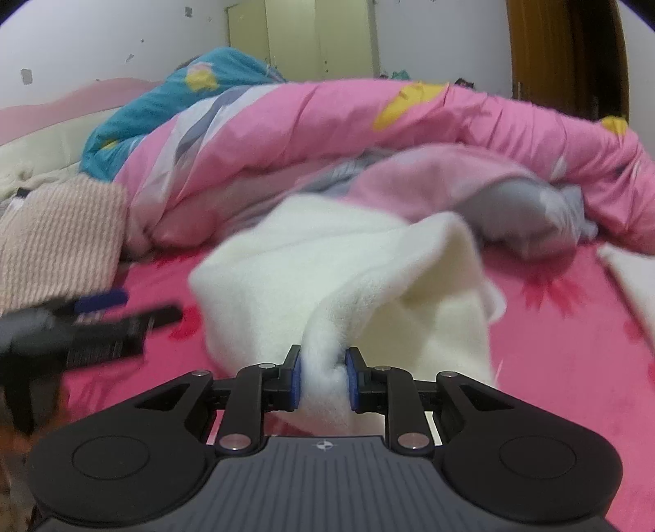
how far away is pixel (223, 28) from the camera in this shot
(1) 63 inches
(2) 36 inches
1
how far away is pixel (113, 176) from the camera in this shot
(1) 22 inches
(2) 45 inches
(3) 11 inches
(4) 92 inches
1
how far away is pixel (69, 193) from the camera in this shot
(1) 7 inches
(2) 15 inches
2
how far away is pixel (258, 51) from the camera in this shot
(1) 66 inches
(2) 18 inches
(3) 35 inches
1
how far away is pixel (540, 141) from the camera in this shot
(1) 8 inches
(2) 4 inches
(3) 30 inches
(4) 16 inches
4
